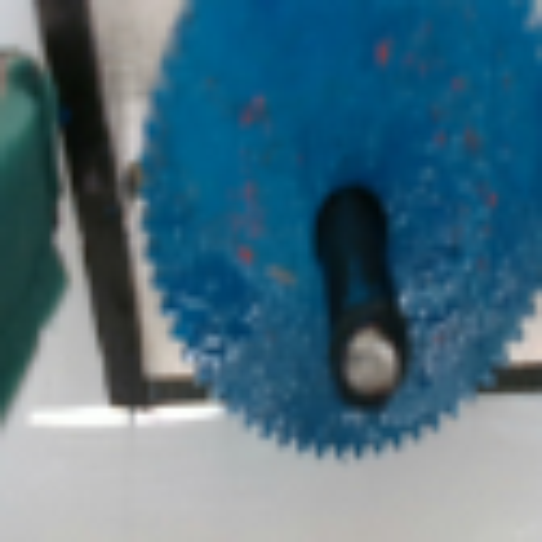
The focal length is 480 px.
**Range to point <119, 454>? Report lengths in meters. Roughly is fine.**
~0.40 meters.

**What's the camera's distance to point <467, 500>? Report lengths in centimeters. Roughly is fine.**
~41 centimeters.

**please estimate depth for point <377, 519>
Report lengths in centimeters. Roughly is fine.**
~42 centimeters.

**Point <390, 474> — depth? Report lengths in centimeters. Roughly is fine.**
~41 centimeters.

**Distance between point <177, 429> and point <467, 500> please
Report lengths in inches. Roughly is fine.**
~11 inches.

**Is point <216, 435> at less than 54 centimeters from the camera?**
Yes.

